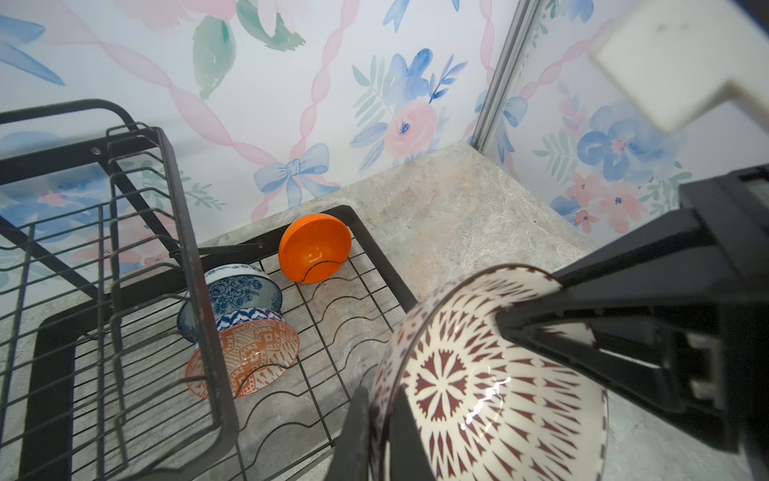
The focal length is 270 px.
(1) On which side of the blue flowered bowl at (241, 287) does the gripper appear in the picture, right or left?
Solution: Right.
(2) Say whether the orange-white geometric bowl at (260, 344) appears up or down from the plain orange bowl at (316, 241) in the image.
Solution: Down.
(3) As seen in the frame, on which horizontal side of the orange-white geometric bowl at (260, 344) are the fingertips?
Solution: Right.
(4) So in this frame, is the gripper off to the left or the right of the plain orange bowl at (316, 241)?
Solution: Right.
